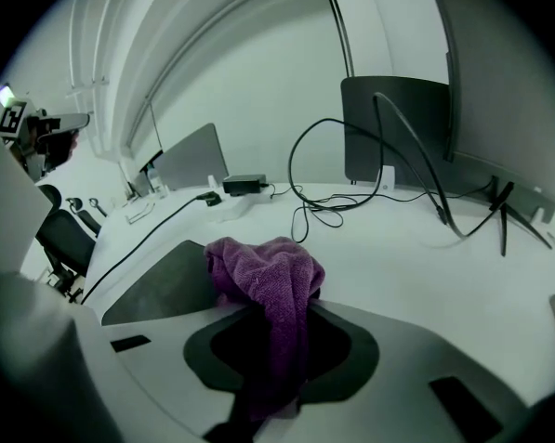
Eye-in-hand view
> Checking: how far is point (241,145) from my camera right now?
Approximately 28.8 inches.
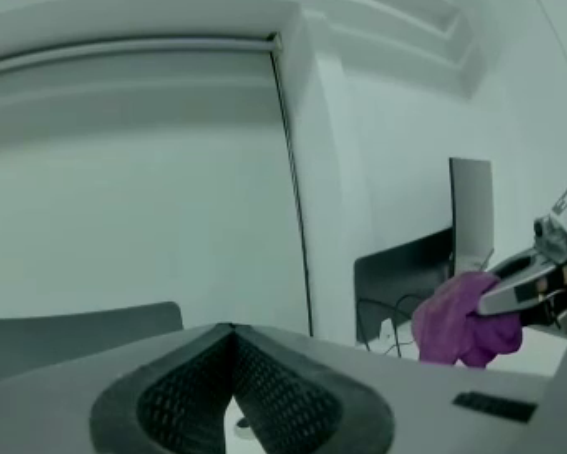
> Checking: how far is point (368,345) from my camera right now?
Approximately 26.2 inches.
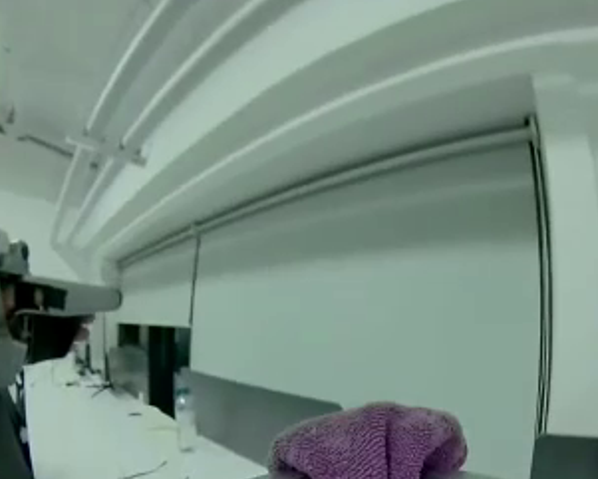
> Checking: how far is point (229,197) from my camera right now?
Approximately 60.1 inches.
